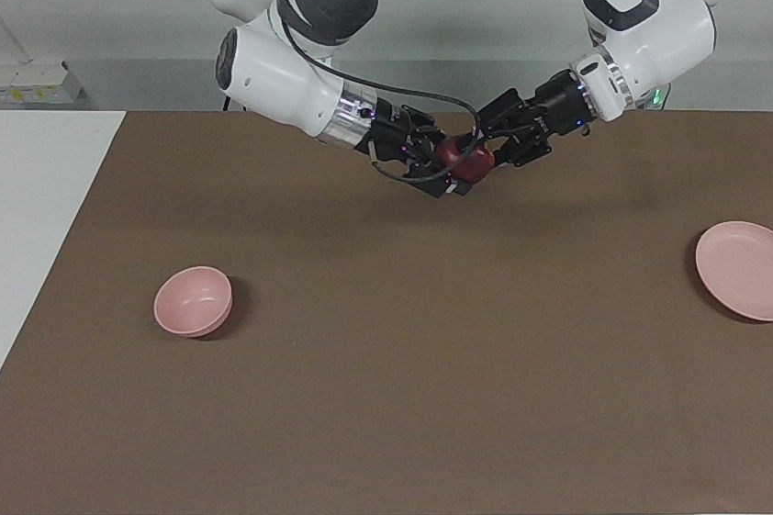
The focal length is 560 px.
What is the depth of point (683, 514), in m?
0.777
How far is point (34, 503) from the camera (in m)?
0.777
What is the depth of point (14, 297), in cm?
96.5
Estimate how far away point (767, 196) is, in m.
1.110
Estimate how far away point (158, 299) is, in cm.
91.2
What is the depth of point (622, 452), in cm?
82.8
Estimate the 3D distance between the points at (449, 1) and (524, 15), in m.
0.242
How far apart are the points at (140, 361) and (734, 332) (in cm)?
97.1
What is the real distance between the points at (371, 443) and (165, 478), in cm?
29.2
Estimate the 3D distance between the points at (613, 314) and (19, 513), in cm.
92.2
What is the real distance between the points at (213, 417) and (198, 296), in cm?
21.3
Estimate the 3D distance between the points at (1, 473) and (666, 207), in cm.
115.8
